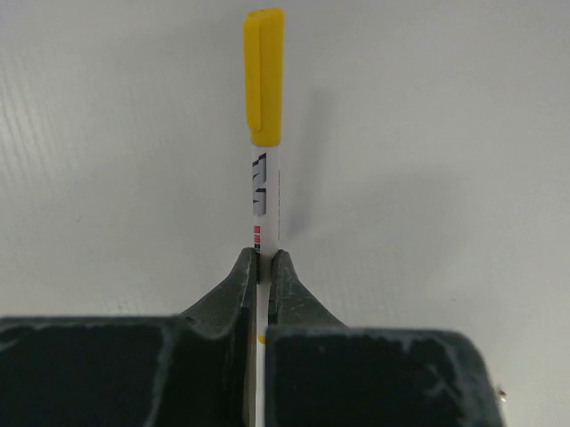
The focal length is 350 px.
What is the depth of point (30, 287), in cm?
16.4
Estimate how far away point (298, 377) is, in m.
0.031
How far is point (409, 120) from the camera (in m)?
0.200
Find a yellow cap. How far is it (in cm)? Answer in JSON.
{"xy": [264, 24], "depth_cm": 10.3}
